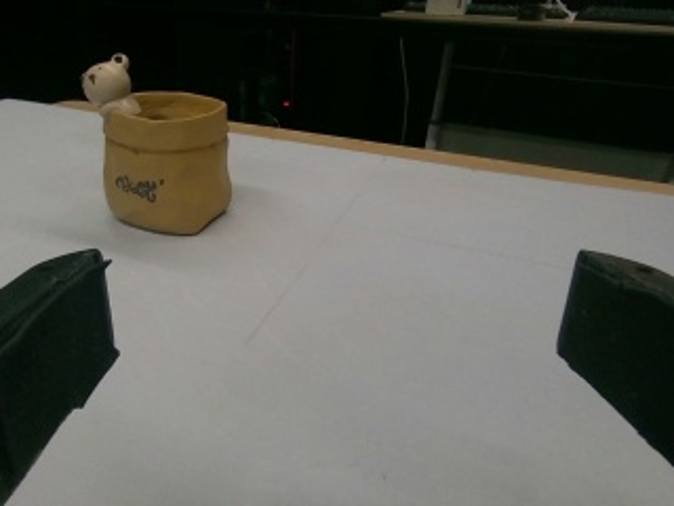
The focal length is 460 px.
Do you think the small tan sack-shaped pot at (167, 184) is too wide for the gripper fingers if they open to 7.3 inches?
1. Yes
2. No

2.

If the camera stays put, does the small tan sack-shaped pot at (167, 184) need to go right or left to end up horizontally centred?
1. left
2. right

2.

